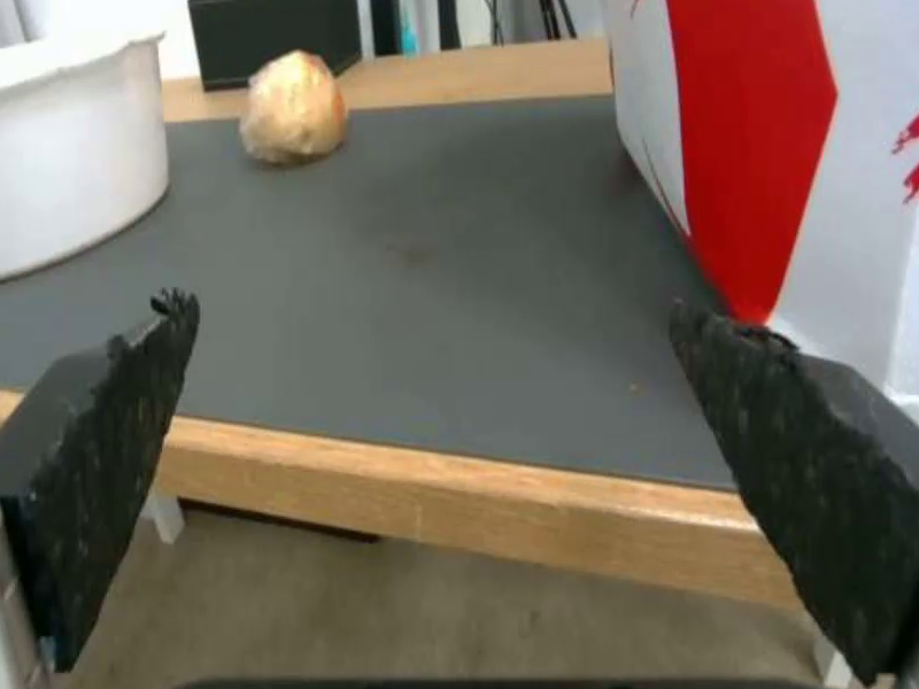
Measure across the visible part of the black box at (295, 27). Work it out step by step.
Physical span: about 22.5 cm
Edge pixels: (195, 43), (358, 18)
Span in pixels = sqrt((358 - 195)^2 + (43 - 18)^2) = 165 px
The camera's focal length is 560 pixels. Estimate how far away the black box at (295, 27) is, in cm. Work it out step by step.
Depth = focal length * physical span / span in pixels = 560 * 22.5 / 165 = 76.4 cm
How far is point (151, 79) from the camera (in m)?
0.394
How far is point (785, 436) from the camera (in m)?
0.089
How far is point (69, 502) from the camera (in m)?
0.077
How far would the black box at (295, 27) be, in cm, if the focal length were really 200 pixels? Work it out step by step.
Depth = focal length * physical span / span in pixels = 200 * 22.5 / 165 = 27.3 cm
